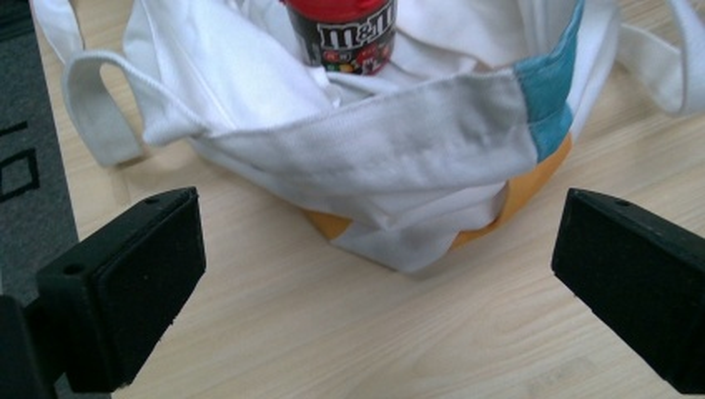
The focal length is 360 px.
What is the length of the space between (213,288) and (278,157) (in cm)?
11.3

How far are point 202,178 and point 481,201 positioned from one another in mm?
169

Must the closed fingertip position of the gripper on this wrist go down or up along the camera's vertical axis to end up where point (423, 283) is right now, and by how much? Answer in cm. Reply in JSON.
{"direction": "down", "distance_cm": 4.6}

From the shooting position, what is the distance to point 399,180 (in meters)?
0.14

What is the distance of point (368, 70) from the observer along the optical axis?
22.9 cm

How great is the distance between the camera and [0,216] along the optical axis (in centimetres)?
91.3

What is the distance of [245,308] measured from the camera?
0.673 feet

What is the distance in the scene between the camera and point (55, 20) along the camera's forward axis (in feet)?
0.86

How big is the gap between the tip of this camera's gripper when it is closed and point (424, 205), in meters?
0.06

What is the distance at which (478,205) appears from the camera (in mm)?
173

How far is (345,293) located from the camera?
0.20 meters

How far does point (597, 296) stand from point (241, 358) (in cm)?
17.7

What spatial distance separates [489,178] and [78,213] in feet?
0.80

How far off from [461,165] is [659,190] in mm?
168

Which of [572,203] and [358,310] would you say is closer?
[572,203]

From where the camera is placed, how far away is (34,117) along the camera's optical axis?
3.273 feet

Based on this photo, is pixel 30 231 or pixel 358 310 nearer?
pixel 358 310

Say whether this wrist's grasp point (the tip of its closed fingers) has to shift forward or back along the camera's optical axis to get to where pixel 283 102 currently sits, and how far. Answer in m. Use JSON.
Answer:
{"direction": "forward", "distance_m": 0.055}

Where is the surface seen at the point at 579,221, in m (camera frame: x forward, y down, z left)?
(0.083, 0.005, -0.053)

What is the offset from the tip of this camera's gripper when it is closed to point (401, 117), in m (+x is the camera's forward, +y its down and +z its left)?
(0.016, -0.031, -0.007)

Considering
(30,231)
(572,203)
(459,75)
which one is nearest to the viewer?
(572,203)

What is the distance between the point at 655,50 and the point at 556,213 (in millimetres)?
114

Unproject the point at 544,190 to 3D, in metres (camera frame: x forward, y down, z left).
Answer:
(0.219, -0.006, -0.117)

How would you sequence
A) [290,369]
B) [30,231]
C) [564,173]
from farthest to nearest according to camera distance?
1. [30,231]
2. [564,173]
3. [290,369]

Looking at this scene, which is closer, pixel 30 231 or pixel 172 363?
pixel 172 363

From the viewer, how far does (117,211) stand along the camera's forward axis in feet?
0.74

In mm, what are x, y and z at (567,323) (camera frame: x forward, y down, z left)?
(196, 68, -118)
